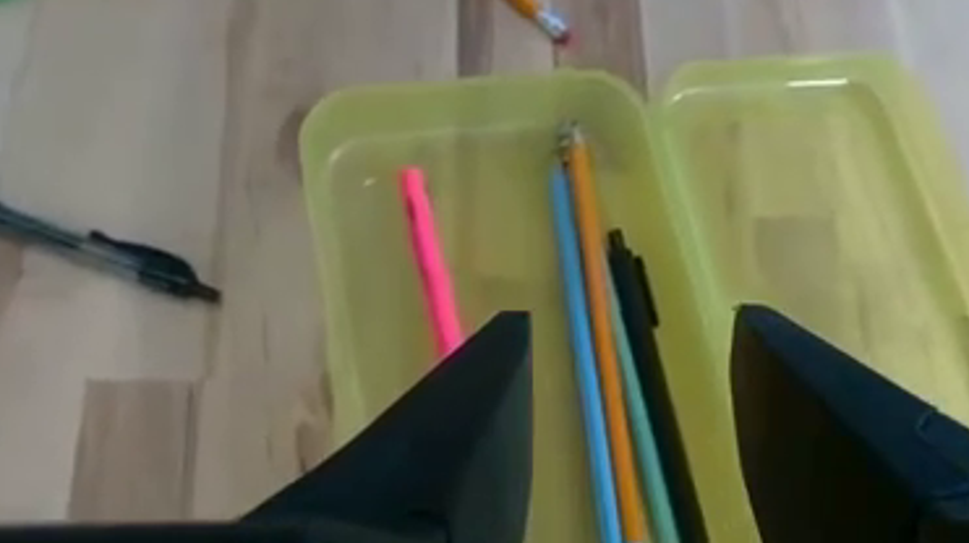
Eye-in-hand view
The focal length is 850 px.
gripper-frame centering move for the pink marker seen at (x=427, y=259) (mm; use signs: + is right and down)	-58, 83
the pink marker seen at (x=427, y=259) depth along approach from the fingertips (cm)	20.2
